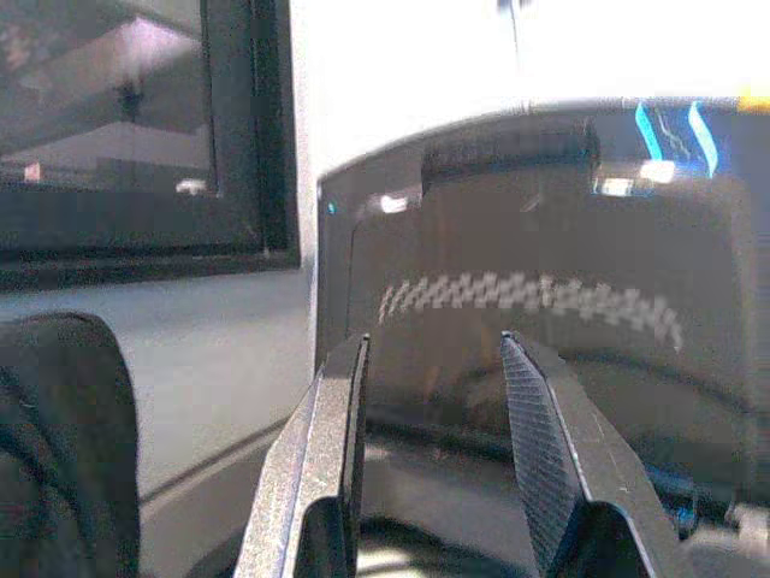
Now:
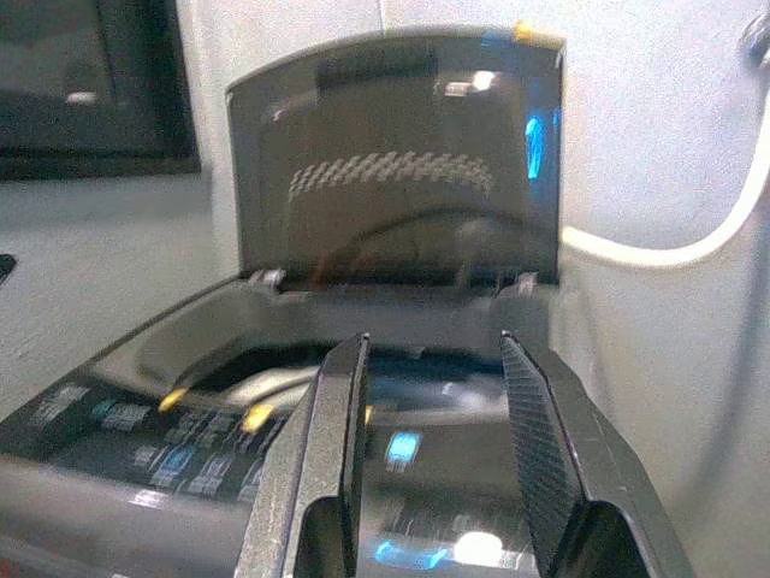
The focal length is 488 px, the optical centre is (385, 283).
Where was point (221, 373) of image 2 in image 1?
hidden
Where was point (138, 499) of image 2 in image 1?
out of view
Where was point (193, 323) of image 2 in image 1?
hidden
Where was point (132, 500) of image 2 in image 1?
out of view
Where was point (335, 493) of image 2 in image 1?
on the gripper
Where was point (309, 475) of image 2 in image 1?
on the gripper
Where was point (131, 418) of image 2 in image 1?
out of view
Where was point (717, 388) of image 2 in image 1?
out of view
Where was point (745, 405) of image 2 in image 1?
out of view
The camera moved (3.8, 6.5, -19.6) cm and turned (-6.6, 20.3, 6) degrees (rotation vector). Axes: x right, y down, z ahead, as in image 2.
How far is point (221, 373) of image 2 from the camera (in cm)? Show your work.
In image 1: hidden, so can't triangulate
Depth ≈ 63.2 cm
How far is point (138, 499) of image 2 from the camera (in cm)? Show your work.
In image 1: out of view, so can't triangulate
Depth ≈ 30.3 cm
